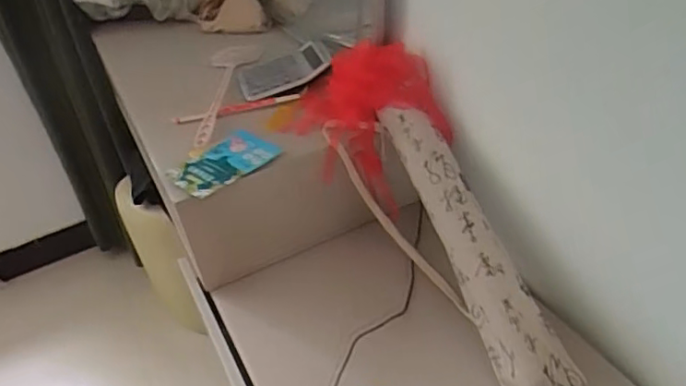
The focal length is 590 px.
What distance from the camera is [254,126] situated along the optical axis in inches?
40.72

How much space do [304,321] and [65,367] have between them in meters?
1.605

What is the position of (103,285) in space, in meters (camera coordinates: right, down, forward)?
(-0.847, 0.328, 2.079)

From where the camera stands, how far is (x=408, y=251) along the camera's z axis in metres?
0.959

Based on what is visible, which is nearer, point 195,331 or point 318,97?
point 318,97

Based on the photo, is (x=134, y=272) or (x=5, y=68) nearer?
(x=5, y=68)

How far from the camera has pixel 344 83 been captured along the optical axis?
0.918 metres

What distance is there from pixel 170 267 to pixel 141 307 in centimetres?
28.6

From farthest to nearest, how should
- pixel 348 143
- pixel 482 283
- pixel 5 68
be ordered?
pixel 5 68
pixel 348 143
pixel 482 283

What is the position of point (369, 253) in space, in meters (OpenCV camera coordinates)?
(0.045, 0.102, 0.996)

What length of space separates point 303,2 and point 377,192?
68.8cm

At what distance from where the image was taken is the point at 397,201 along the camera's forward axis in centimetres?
105.1

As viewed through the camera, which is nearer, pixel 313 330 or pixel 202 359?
pixel 313 330

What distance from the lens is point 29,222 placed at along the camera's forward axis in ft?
6.587

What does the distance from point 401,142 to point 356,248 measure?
0.714 feet

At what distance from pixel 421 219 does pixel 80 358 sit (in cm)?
163.1

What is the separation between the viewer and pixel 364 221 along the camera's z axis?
1021mm

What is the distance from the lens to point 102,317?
2076 millimetres

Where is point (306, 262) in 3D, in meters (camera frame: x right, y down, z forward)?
(-0.061, 0.117, 0.990)

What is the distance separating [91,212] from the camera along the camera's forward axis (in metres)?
1.987

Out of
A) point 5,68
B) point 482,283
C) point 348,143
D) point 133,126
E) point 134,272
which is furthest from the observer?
point 134,272

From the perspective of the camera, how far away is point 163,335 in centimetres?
184.9

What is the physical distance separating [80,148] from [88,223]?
0.326 metres
